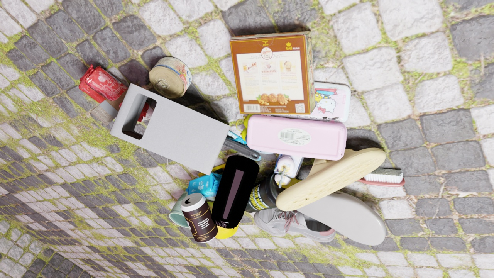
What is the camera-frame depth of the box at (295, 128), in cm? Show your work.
Opposite edges: (248, 120), (346, 120)
Physical size across the view: about 19.6 cm
Size in the image = 346 - 248 = 98 px
Focal length: about 350 px
Distance from the camera = focal length * physical size / size in the image = 350 * 19.6 / 98 = 70.0 cm
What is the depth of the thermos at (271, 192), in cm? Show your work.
Opposite edges: (245, 210), (299, 180)
Physical size across the view: about 16.2 cm
Size in the image = sqrt((299 - 245)^2 + (210 - 180)^2) = 62 px
Distance from the camera = focal length * physical size / size in the image = 350 * 16.2 / 62 = 91.5 cm
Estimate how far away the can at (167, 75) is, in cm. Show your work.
Opposite edges: (155, 65), (186, 91)
Physical size across the view: about 8.9 cm
Size in the image = sqrt((186 - 155)^2 + (91 - 65)^2) = 40 px
Distance from the camera = focal length * physical size / size in the image = 350 * 8.9 / 40 = 77.9 cm
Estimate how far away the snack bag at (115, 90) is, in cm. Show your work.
Opposite edges: (84, 74), (140, 121)
Physical size across the view: about 18.1 cm
Size in the image = sqrt((140 - 84)^2 + (121 - 74)^2) = 73 px
Distance from the camera = focal length * physical size / size in the image = 350 * 18.1 / 73 = 86.8 cm
